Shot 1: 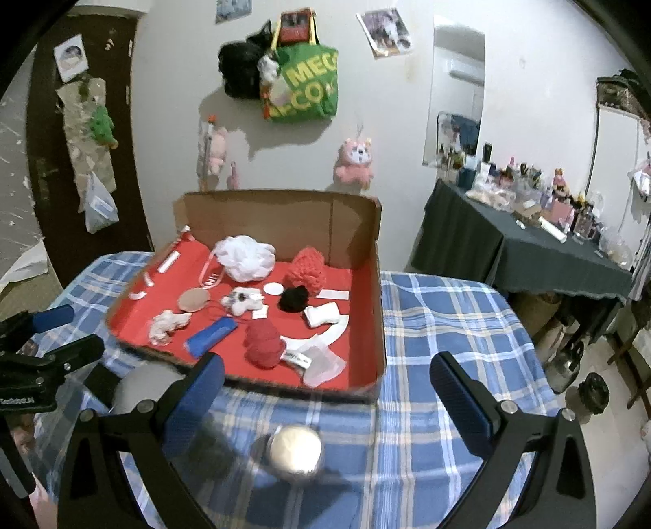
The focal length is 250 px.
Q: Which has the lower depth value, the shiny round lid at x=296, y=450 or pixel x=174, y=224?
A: The shiny round lid at x=296, y=450 is closest.
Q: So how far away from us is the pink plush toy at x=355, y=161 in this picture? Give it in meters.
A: 1.040 metres from the camera.
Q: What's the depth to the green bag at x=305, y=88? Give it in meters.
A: It's 0.798 metres away.
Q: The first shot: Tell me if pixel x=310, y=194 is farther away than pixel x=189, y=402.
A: yes
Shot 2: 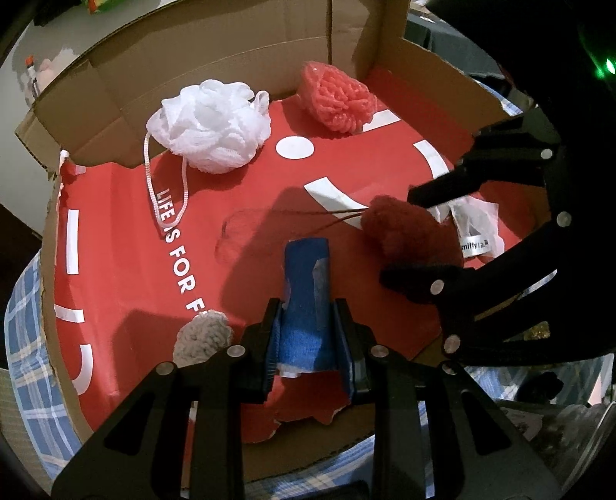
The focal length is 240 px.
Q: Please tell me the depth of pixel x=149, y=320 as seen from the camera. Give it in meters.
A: 0.126 metres or so.
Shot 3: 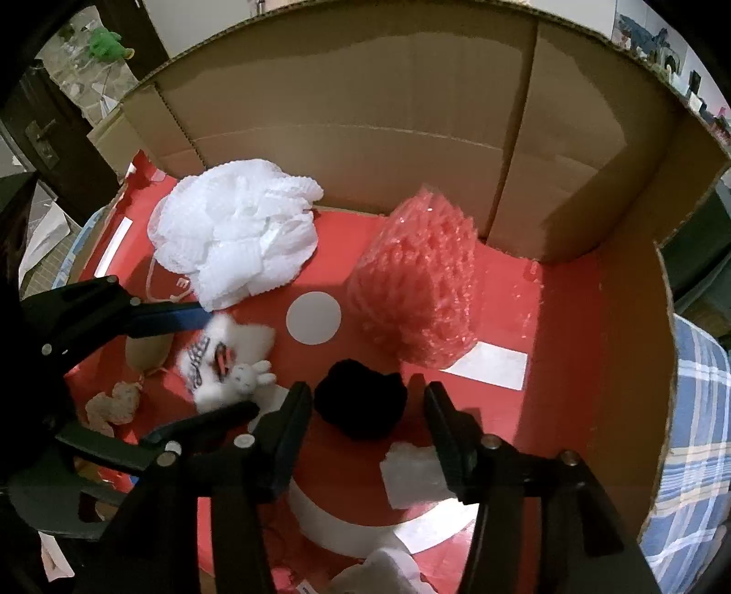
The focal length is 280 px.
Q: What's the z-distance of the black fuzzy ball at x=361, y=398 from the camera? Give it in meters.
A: Estimated at 0.110 metres.
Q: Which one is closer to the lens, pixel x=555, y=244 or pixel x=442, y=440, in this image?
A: Pixel x=442, y=440, I think.
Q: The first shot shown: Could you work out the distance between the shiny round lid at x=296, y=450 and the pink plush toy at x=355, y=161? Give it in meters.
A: Around 1.129 metres, point to point.
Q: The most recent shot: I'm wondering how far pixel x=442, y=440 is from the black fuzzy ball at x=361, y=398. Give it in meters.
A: 0.037 metres
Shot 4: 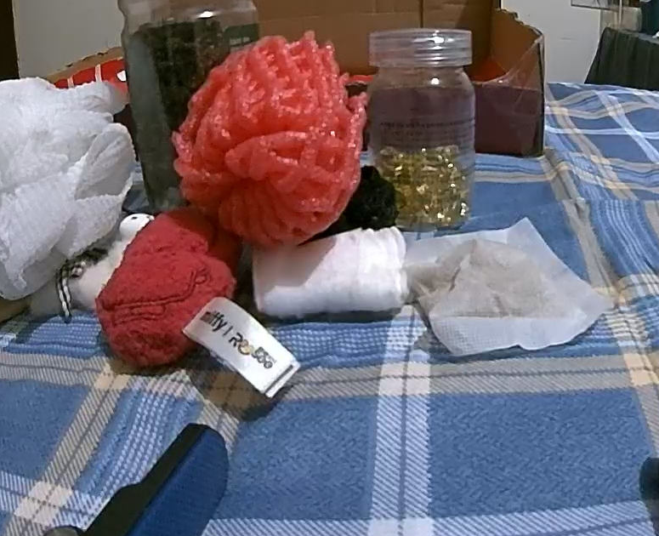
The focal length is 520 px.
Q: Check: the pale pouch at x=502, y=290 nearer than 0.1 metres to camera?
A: no
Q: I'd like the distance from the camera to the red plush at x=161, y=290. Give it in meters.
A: The red plush at x=161, y=290 sits about 0.139 metres away.
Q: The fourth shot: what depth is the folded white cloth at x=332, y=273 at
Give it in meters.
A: It's roughly 0.156 metres from the lens.
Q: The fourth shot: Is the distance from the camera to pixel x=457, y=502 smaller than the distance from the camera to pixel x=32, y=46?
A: yes
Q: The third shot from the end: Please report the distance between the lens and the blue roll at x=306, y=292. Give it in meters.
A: 0.115 metres, roughly.
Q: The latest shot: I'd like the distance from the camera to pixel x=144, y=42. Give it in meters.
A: About 0.176 metres.
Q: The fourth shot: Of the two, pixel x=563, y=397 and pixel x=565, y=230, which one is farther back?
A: Pixel x=565, y=230, by depth.
